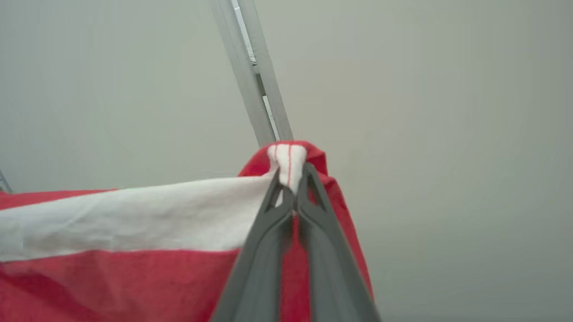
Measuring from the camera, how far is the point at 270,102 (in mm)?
541

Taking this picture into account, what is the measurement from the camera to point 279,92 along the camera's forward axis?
52.8 centimetres

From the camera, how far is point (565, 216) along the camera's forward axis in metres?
0.46

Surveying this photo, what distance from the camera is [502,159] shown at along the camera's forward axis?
45.8 cm

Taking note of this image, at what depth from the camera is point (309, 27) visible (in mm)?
468

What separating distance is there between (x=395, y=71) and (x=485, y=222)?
13.00 inches

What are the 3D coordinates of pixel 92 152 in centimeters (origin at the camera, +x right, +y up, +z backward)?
(-52.7, 2.4, -72.7)

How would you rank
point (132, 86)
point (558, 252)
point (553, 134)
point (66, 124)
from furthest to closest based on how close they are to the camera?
point (66, 124)
point (132, 86)
point (558, 252)
point (553, 134)

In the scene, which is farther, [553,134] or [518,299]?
[518,299]

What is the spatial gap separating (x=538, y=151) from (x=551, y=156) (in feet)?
0.08

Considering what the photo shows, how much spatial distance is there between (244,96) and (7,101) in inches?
30.33

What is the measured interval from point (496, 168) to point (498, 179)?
21mm

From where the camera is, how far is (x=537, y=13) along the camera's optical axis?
373 mm

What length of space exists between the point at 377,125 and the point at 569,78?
0.29 metres

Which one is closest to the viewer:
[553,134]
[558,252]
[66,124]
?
[553,134]

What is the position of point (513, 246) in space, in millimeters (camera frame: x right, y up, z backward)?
(430, -163, -506)

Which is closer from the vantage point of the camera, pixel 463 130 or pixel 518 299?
pixel 463 130

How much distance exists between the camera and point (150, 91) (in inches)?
24.02

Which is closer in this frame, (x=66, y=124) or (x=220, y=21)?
(x=220, y=21)

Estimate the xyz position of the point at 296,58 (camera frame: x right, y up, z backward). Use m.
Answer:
(0.020, 0.190, -0.494)

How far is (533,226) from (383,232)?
26.5 cm

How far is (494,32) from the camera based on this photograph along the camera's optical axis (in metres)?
0.40

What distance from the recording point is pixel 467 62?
422 mm
